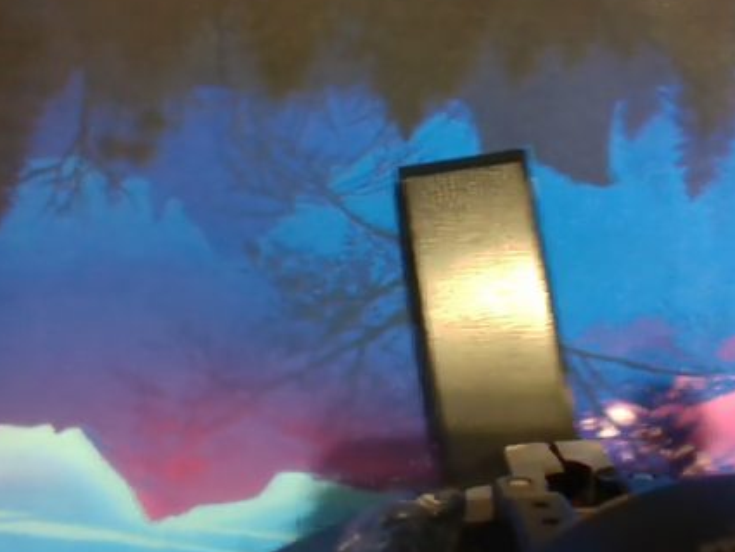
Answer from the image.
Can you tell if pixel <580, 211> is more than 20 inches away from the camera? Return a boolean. False
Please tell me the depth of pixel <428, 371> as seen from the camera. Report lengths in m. 0.251 metres.
